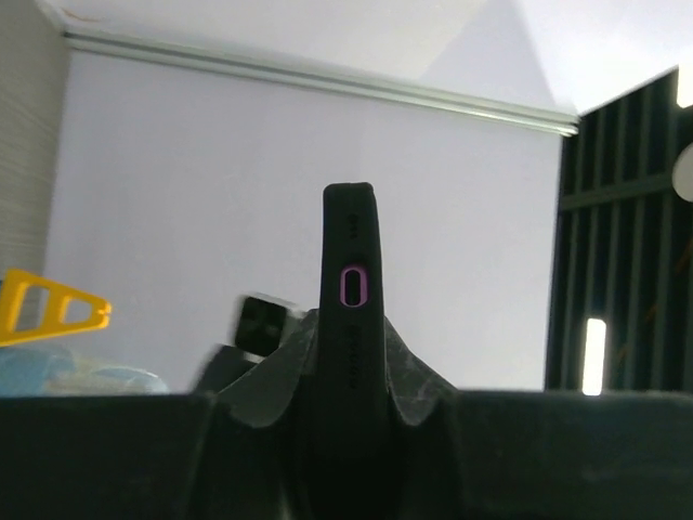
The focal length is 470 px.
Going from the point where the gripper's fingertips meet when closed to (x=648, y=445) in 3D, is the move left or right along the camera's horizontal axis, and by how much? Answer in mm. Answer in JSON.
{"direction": "right", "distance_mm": 22}

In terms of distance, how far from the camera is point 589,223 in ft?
8.332

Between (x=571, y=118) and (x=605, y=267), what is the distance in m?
1.737

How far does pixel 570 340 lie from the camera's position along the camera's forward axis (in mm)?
2595

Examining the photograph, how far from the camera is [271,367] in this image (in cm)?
9.4

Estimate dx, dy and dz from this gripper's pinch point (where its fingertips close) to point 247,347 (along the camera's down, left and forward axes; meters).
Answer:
(0.046, 0.072, 0.198)

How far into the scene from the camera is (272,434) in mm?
53

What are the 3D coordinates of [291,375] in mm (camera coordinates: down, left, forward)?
(22, 10, 90)

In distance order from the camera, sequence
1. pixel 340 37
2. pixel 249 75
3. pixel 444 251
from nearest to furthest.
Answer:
pixel 340 37 → pixel 249 75 → pixel 444 251

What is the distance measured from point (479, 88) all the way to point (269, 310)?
2.308 ft

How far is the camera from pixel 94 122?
78.6cm

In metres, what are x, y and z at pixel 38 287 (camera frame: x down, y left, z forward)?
(0.036, 0.397, 0.603)

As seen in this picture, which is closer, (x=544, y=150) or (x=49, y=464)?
(x=49, y=464)

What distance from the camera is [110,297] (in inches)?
31.07

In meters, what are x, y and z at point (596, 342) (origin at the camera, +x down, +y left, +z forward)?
(0.429, -1.295, 2.393)

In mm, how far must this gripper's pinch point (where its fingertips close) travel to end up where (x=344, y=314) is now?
60

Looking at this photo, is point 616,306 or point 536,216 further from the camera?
point 616,306

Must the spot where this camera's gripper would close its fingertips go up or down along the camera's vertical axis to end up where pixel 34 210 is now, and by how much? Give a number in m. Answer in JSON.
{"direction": "up", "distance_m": 0.091}

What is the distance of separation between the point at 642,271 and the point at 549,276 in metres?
1.529

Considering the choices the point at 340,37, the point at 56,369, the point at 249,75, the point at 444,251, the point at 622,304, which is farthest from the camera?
the point at 622,304

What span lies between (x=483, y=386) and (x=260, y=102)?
2.276 ft

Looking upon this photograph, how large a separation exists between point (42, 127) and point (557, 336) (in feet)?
8.835

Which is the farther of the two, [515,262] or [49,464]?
[515,262]

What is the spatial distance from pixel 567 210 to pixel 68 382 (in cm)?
269.9

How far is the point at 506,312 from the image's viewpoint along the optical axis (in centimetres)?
94.4

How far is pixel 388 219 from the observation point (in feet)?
2.930

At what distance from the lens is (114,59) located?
79.4cm
